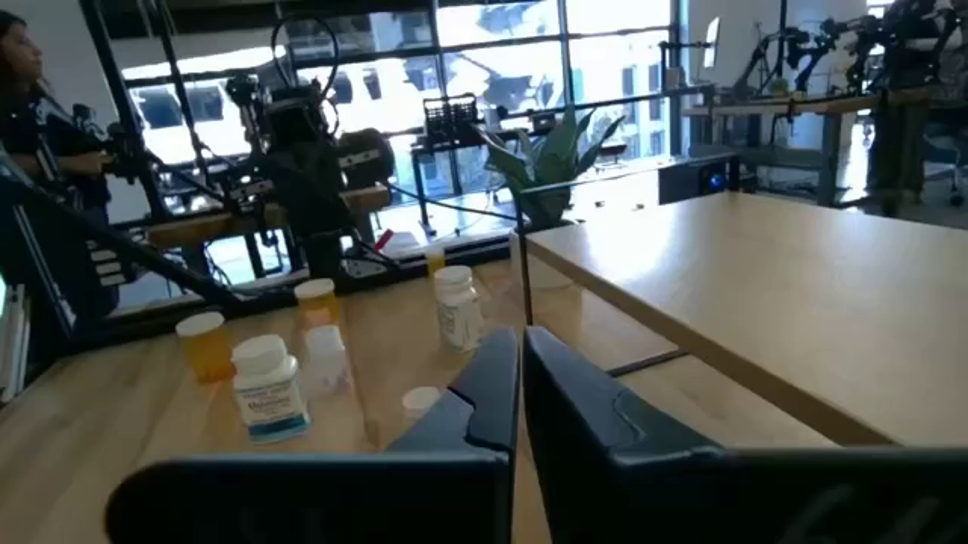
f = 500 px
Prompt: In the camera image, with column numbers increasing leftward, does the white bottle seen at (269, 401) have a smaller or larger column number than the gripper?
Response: Larger.

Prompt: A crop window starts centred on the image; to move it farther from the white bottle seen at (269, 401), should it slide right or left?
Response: Right.

